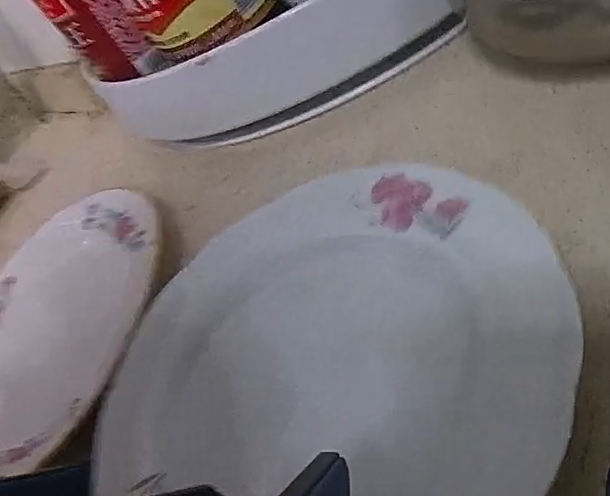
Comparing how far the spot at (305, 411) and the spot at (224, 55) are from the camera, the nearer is the spot at (305, 411).
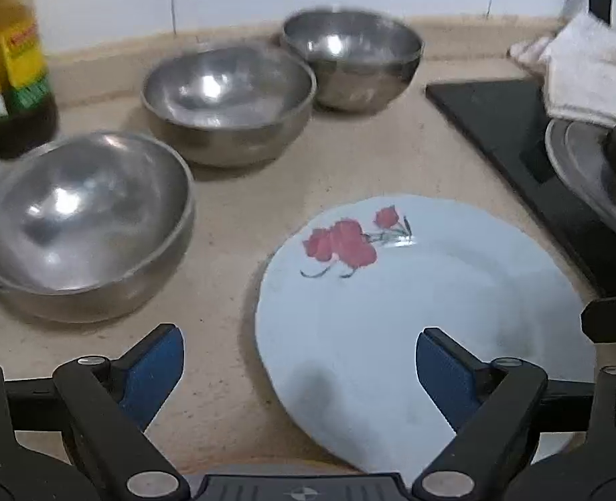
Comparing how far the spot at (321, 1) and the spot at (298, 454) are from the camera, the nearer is the spot at (298, 454).
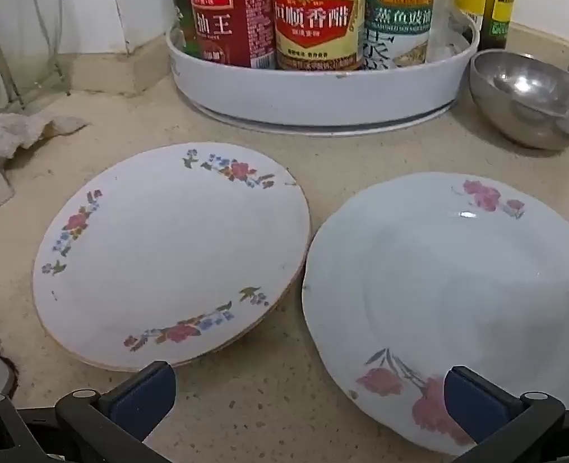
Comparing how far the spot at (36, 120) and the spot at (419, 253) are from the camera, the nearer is the spot at (419, 253).
